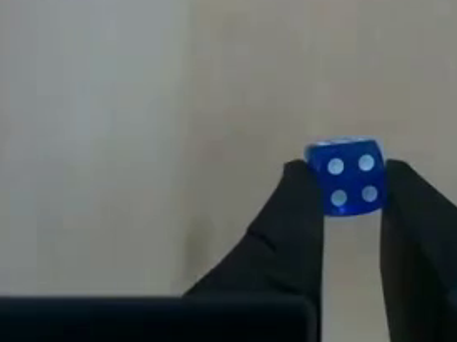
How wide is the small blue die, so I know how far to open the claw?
1.2 cm
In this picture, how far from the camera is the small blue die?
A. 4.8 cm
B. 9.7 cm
B. 9.7 cm
